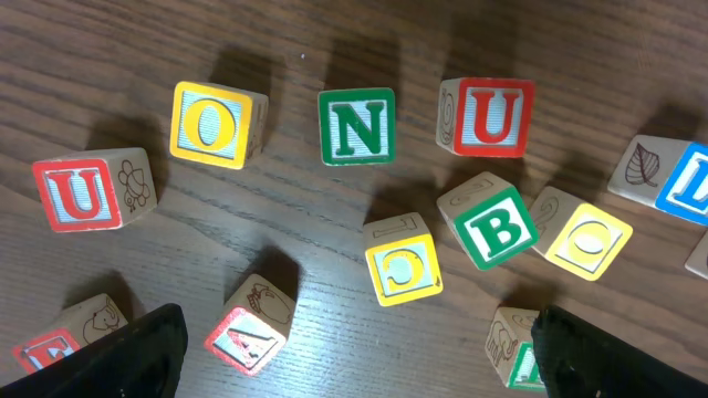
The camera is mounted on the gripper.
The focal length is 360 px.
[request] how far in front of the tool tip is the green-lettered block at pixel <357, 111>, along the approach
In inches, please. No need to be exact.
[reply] Something like 3 in.
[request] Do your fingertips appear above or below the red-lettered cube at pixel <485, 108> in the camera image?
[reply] In the camera image, the fingertips are below the red-lettered cube at pixel <485, 108>.
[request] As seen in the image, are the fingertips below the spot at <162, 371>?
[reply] No.
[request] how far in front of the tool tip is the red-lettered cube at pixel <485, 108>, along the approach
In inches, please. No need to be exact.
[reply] Something like 3 in.
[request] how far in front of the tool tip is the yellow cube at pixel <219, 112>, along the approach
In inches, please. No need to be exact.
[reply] Something like 3 in.
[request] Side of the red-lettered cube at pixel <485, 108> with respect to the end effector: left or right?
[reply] My answer: right.
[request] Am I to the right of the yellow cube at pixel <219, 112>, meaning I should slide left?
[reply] yes
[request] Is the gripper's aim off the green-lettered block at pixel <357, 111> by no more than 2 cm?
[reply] no
